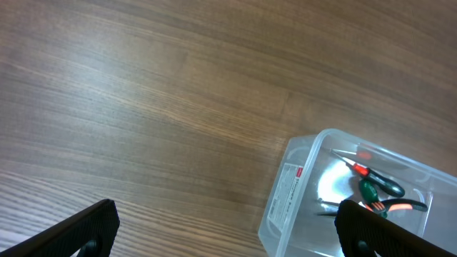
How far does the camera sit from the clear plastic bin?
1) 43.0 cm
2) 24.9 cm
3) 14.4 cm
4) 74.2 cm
2
